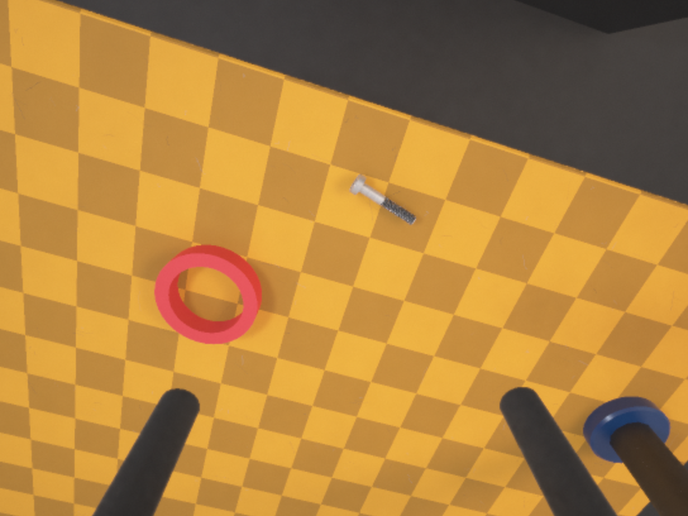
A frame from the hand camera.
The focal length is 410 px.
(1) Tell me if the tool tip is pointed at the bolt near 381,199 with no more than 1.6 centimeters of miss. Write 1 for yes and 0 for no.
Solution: 0
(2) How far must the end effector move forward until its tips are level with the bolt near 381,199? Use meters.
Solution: 0.272
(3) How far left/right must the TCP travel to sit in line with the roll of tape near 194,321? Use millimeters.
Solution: 159 left
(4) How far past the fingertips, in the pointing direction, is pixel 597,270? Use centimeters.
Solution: 27.8
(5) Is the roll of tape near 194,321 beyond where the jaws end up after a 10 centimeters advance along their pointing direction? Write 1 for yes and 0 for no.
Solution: 1
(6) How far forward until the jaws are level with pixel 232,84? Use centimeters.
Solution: 29.0
